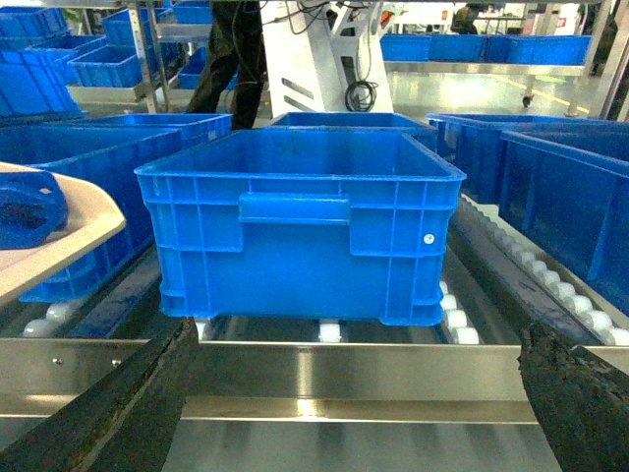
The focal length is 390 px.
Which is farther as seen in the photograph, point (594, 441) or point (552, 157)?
point (552, 157)

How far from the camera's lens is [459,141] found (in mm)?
888

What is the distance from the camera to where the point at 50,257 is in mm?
265

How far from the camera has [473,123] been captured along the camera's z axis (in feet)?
2.811

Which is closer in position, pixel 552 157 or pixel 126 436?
pixel 126 436

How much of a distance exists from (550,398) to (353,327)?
35.9 centimetres

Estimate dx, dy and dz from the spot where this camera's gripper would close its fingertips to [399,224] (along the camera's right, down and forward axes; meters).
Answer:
(0.068, -0.041, 0.285)

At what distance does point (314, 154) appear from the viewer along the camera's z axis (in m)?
0.794

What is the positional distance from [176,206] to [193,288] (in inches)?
3.65

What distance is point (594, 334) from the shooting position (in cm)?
44.4

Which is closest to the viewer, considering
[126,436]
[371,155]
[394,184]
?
[126,436]

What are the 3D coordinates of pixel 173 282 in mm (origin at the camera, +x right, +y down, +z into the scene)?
(-159, 42, 426)

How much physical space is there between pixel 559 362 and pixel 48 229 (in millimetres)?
327

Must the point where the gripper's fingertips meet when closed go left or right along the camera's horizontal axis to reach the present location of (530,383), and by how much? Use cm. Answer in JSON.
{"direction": "right", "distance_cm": 4.2}

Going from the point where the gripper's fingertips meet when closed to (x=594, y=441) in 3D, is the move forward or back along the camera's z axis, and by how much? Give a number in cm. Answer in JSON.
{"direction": "back", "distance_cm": 2.5}

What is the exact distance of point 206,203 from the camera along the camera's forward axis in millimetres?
382

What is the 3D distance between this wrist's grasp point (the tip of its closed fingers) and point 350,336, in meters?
0.342

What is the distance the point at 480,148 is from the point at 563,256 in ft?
1.055

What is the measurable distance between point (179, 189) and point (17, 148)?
621 millimetres

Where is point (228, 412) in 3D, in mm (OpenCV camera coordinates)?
(-96, 176, 409)

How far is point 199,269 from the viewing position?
416 mm

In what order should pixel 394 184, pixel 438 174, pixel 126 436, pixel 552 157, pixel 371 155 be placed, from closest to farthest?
pixel 126 436 → pixel 394 184 → pixel 438 174 → pixel 552 157 → pixel 371 155

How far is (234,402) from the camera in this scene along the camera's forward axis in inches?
16.01

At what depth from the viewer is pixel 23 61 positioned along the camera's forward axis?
1.038 m

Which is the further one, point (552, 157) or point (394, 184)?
point (552, 157)

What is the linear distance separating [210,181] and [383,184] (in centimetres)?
16.4

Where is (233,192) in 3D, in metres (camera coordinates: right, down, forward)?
(-0.084, -0.049, 0.379)
